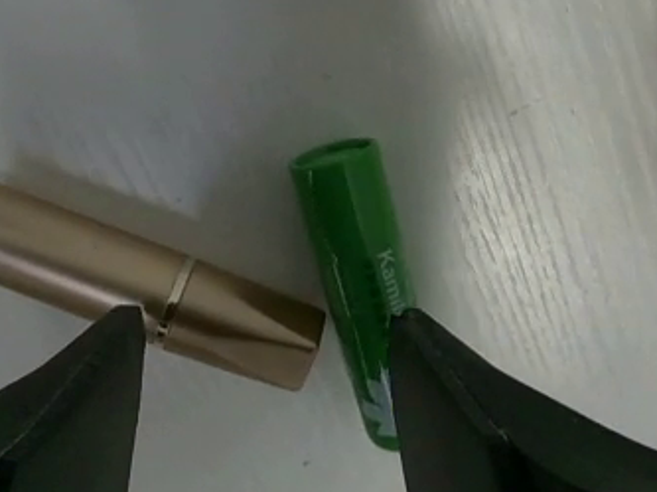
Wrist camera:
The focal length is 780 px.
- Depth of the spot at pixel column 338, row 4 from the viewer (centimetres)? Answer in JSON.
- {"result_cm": 16}
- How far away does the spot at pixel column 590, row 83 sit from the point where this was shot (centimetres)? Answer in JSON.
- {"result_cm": 16}
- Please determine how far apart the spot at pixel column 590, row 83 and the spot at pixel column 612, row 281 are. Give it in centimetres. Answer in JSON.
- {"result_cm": 4}
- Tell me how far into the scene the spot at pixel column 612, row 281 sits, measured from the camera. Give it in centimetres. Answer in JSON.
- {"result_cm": 17}
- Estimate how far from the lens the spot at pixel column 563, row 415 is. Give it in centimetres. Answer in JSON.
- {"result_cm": 9}
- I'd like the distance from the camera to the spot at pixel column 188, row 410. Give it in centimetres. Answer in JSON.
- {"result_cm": 19}
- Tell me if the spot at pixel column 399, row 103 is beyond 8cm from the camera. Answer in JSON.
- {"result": true}
